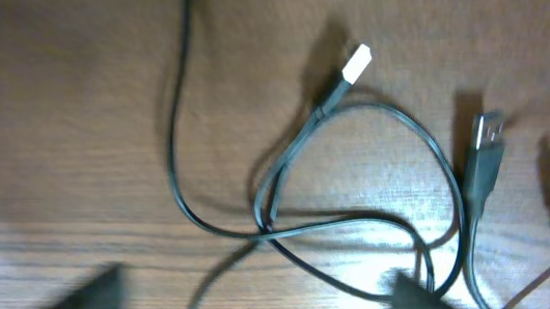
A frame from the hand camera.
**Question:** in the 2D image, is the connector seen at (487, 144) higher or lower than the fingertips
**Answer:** Higher.

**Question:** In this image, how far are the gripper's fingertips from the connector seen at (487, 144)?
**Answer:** Approximately 11.8cm.

